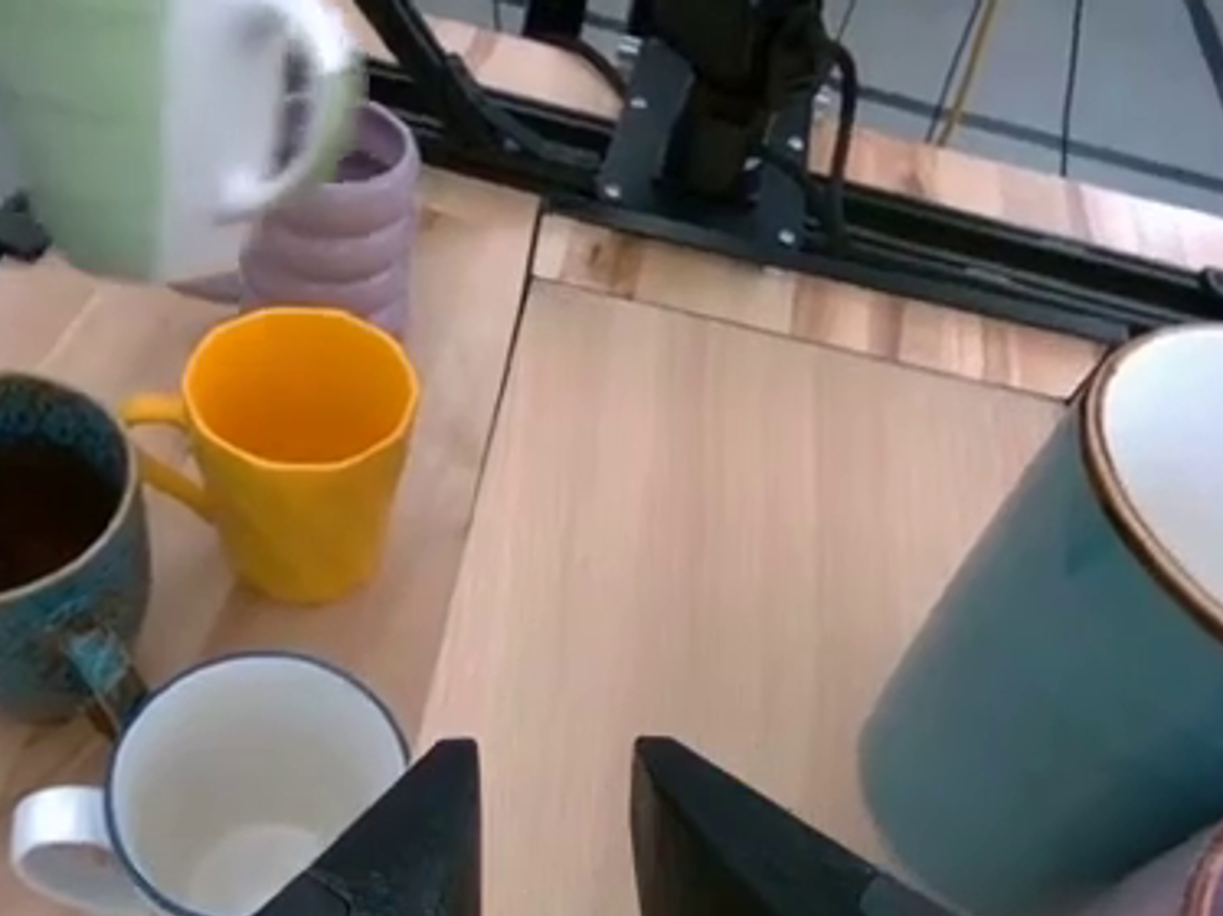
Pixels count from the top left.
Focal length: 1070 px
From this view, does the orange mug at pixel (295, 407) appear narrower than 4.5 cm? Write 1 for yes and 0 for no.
0
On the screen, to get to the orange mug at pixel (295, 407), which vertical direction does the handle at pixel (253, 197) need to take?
Down
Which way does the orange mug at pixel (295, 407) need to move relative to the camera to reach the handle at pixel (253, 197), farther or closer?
Closer
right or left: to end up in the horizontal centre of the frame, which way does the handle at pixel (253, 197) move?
Right
